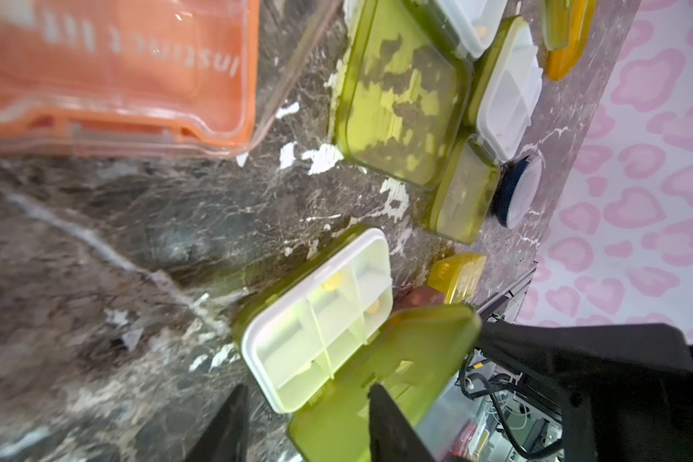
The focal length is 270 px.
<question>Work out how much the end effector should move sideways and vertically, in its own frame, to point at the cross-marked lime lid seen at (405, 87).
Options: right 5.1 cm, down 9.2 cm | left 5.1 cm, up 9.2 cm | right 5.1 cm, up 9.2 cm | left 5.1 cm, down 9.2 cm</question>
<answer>right 5.1 cm, up 9.2 cm</answer>
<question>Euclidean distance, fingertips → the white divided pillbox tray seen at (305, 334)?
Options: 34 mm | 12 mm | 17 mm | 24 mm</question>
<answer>34 mm</answer>
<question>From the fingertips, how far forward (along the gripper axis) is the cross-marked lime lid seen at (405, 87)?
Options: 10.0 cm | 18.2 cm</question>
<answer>10.0 cm</answer>
